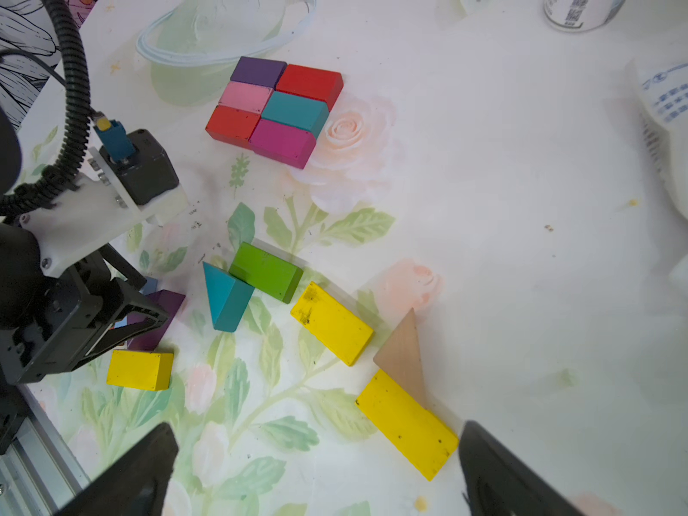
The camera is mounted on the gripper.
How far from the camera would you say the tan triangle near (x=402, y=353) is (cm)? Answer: 18.2 cm
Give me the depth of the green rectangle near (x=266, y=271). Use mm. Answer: 235 mm
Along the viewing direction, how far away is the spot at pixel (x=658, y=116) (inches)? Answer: 7.5 in
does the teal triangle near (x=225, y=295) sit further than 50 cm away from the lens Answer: No
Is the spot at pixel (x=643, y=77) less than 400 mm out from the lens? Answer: Yes
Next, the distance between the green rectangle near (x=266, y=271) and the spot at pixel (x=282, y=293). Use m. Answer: 0.024 m
